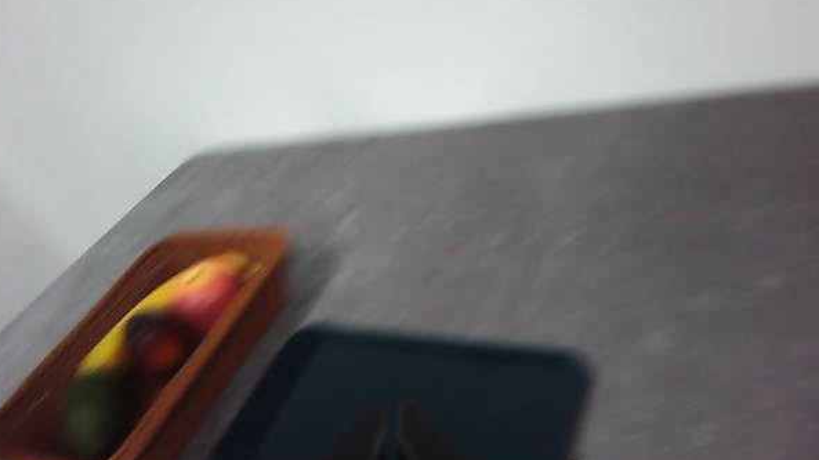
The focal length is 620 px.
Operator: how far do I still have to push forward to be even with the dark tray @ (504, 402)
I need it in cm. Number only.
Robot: 26.7
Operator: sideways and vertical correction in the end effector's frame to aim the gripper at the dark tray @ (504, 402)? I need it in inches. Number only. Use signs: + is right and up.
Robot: (+3.2, -6.6)
